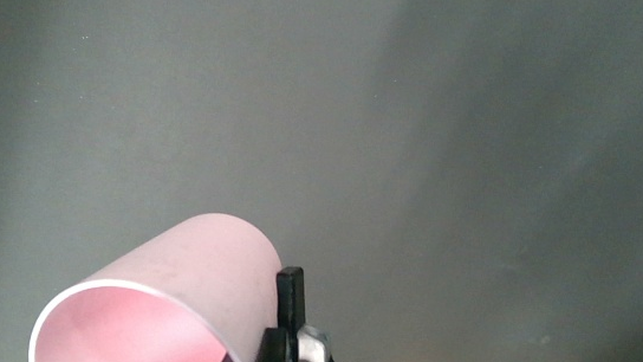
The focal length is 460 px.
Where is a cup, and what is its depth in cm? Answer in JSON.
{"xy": [154, 316], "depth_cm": 19.9}
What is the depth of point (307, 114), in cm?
53.8
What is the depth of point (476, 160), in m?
0.549
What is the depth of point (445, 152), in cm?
54.8
